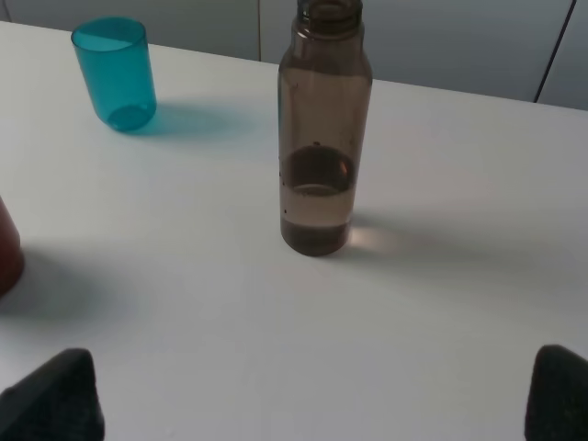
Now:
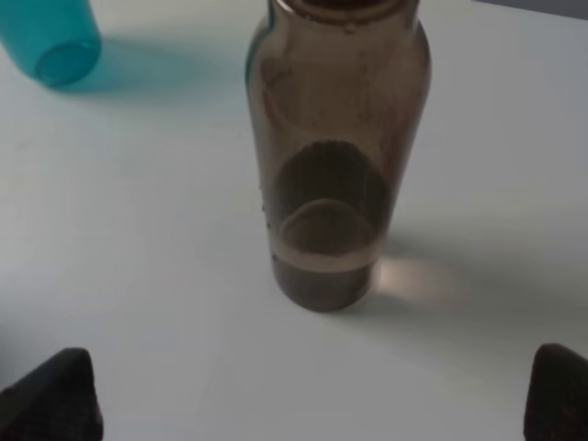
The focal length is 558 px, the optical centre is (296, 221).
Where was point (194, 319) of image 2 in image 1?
[229, 263]
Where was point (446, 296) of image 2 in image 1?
[396, 247]
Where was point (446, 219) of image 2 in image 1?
[393, 205]
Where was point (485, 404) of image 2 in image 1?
[425, 303]
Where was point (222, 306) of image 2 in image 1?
[248, 256]
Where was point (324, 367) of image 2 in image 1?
[319, 287]
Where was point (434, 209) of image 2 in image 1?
[385, 200]
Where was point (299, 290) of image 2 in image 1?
[300, 238]
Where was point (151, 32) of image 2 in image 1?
[183, 101]
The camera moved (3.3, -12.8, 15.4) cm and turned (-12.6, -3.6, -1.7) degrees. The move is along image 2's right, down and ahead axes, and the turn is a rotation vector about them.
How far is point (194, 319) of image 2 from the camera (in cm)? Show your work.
Match in image 1: (229, 263)
Lens distortion: small
Corrected for the turn = (229, 263) rotated by (12.6, 3.6, 1.7) degrees = (265, 138)
Shift in y = 138 - 319 = -181 px
Pixels from centre = 138 - 221 = -83 px
Depth = (focal length * move down - pixels from centre * move ahead) / shift = (558 * (-12.8) - (-83) * 15.4) / (-181) = (-7142.4 - (-1278.2)) / (-181) = -5864.2 / (-181) = 32.4 cm
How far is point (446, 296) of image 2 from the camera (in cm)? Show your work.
Match in image 1: (396, 247)
Lens distortion: small
Corrected for the turn = (396, 247) rotated by (12.6, 3.6, 1.7) degrees = (435, 126)
Shift in y = 126 - 296 = -170 px
Pixels from centre = 126 - 221 = -95 px
Depth = (focal length * move down - pixels from centre * move ahead) / shift = (558 * (-12.8) - (-95) * 15.4) / (-170) = (-7142.4 - (-1463)) / (-170) = -5679.4 / (-170) = 33.4 cm
